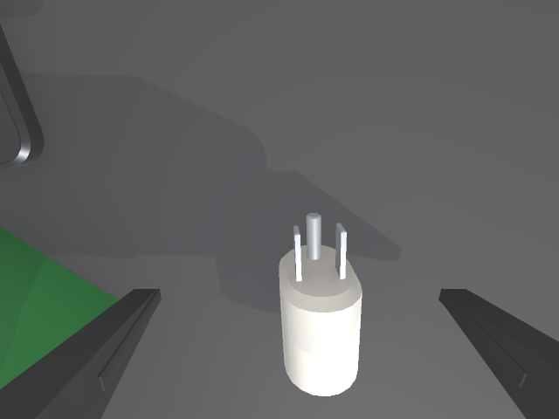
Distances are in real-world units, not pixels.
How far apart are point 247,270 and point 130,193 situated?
0.171 ft

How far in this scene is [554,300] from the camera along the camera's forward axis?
0.11 meters

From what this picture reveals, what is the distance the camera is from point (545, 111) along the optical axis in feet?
0.29

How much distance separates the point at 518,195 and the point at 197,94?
0.393ft

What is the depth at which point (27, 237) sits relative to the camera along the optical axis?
0.10 m

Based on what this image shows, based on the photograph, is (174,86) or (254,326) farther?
(254,326)

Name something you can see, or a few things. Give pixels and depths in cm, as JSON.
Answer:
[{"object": "charger", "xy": [320, 312], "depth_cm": 6.8}]

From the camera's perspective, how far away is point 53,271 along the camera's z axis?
0.10 metres

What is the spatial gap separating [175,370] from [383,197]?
4.73 inches

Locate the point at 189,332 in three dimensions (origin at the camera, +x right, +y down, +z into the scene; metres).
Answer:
(-0.040, 0.054, 0.115)

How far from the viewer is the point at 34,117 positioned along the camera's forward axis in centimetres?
8.3

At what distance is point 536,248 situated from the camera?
0.10 meters

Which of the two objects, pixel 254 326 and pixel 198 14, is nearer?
pixel 198 14

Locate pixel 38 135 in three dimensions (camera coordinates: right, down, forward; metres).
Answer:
(-0.078, -0.024, 0.085)

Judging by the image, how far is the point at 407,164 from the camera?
0.09 metres

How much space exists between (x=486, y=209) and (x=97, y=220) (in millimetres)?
146

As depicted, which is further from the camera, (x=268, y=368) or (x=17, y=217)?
(x=268, y=368)

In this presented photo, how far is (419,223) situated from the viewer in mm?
100
